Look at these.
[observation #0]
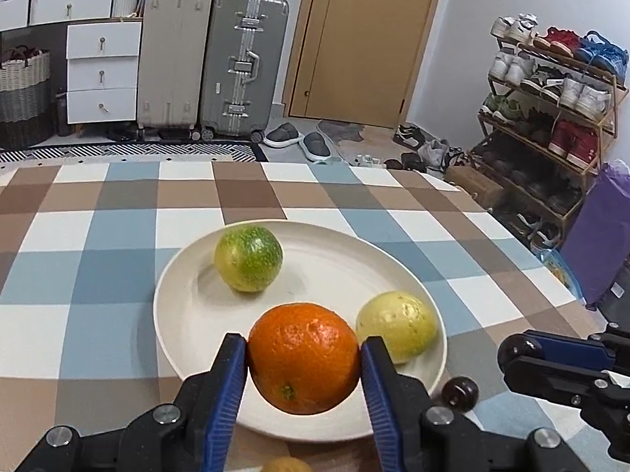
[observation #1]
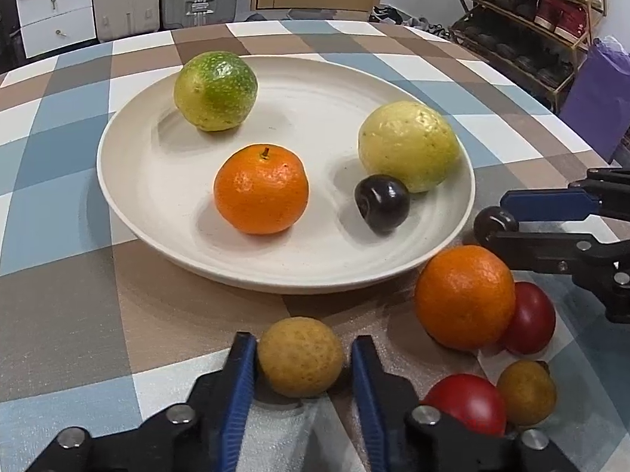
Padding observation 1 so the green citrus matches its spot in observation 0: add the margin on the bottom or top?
top
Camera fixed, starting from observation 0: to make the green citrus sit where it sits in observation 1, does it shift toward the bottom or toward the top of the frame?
toward the top
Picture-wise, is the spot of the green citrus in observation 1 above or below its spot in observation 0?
above
